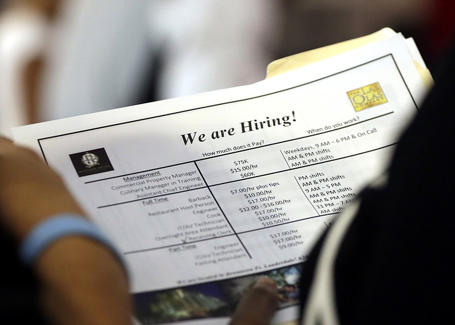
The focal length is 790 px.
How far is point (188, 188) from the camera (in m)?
0.43
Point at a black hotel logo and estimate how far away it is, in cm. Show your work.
Position in the image: (91, 162)
Endpoints: (71, 162), (110, 162)
Apparent size = 110 - 71 = 39 px
Physical size: about 2.1 cm
Distance from the camera = focal length * physical size / apparent size = 790 * 2.1 / 39 = 42.5 cm
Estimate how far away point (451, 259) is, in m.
0.27
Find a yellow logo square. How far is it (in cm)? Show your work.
Position in the image: (367, 96)
Endpoints: (351, 100), (383, 93)
Apparent size = sqrt((383 - 351)^2 + (100 - 93)^2) = 33 px
Physical size: about 1.9 cm
Distance from the camera = focal length * physical size / apparent size = 790 * 1.9 / 33 = 45.5 cm
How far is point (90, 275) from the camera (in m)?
0.33
